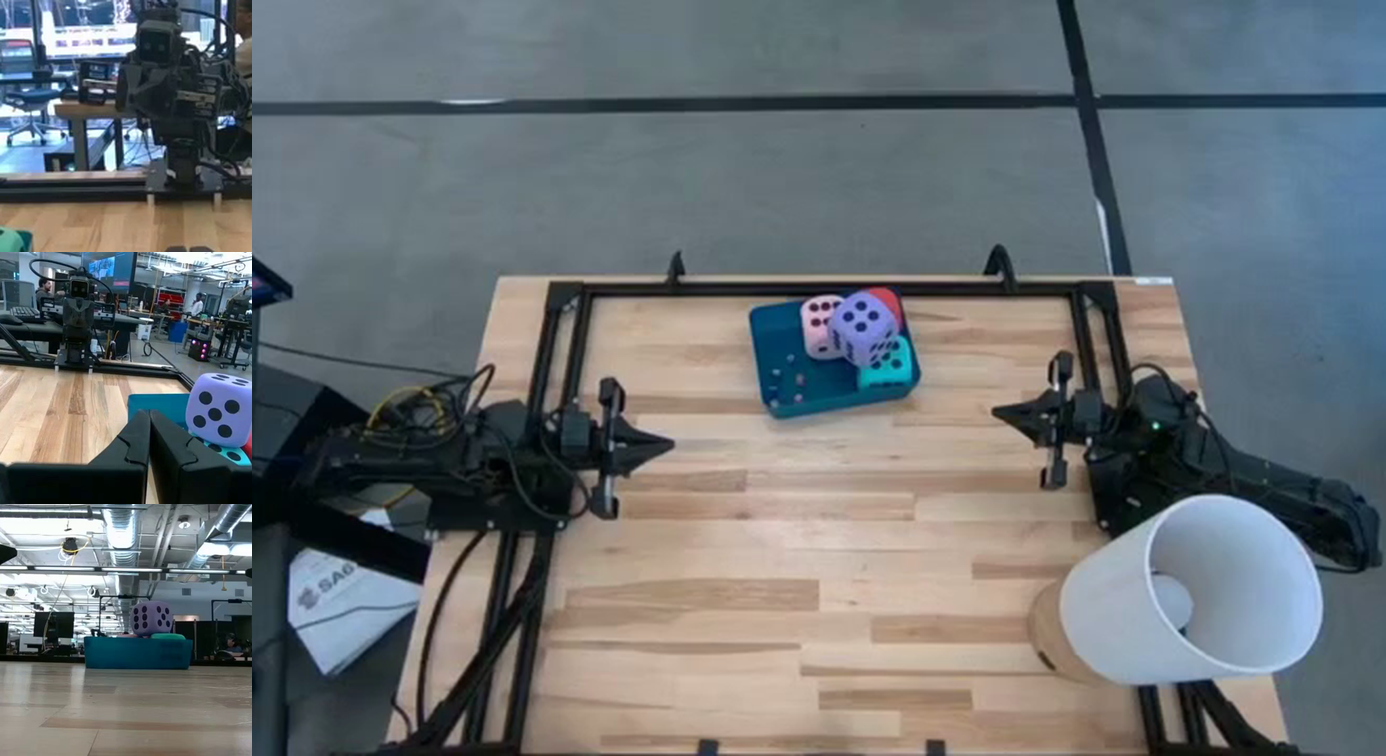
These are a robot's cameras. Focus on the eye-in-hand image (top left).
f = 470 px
How far is the spot at (58, 225) from where the picture was taken? Round it.
Answer: Approx. 2 feet.
Who's closer to the camera, the spot at (22, 162) or the spot at (9, 36)?
Answer: The spot at (22, 162).
Determine the distance from the spot at (22, 162) to the spot at (58, 225). Round it.
Answer: Approx. 11 feet.
Depth of the spot at (71, 118) from the viewer? Round it.
Answer: Approx. 7 feet.
Which one is more distant from the lens: the spot at (82, 0) or the spot at (162, 195)?
Answer: The spot at (82, 0).
